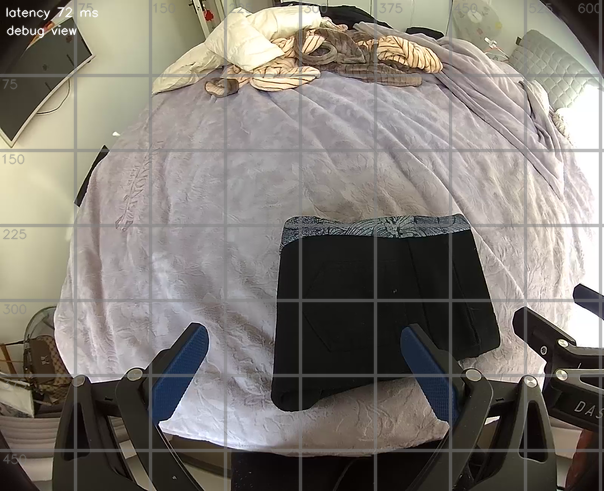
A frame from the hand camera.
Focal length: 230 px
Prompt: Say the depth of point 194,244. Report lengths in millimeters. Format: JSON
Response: {"estimate_mm": 333}

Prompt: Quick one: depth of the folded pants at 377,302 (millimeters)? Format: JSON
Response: {"estimate_mm": 234}

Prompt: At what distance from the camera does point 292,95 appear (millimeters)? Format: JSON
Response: {"estimate_mm": 452}

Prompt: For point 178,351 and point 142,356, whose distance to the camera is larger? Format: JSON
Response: {"estimate": "point 142,356"}

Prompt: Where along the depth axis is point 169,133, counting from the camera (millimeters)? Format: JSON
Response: {"estimate_mm": 446}

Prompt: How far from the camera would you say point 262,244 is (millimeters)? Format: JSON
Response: {"estimate_mm": 327}

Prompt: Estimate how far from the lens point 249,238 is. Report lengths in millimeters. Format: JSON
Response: {"estimate_mm": 332}

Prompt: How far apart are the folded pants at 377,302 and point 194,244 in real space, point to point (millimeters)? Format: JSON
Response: {"estimate_mm": 273}

